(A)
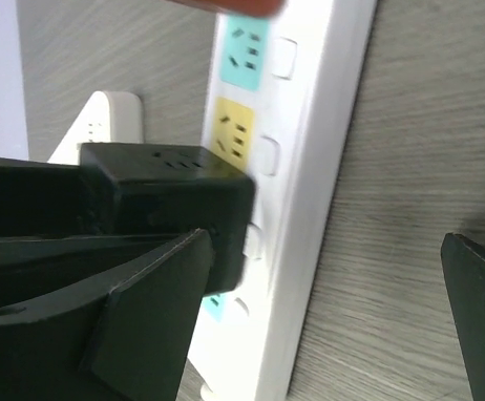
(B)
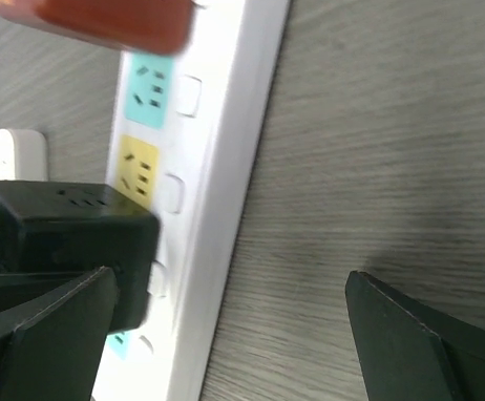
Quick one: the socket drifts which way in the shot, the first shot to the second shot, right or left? Left
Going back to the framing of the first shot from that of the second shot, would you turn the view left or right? Left
